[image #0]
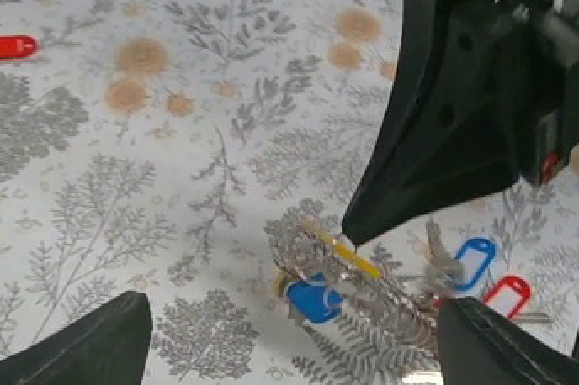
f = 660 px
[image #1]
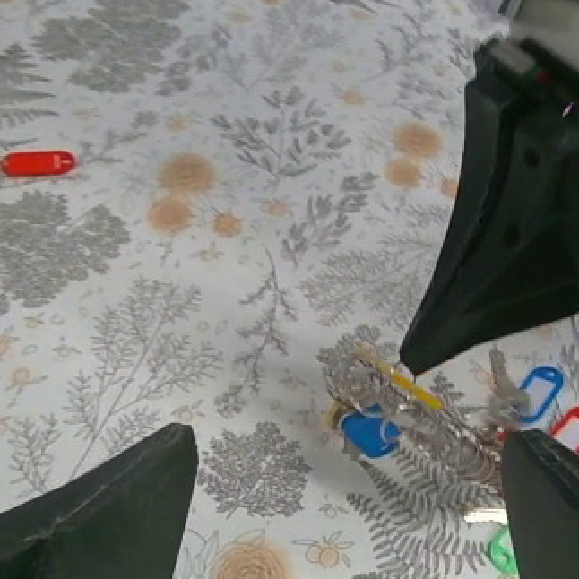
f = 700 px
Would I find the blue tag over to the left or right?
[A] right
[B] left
A
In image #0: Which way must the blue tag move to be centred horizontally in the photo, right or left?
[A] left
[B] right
A
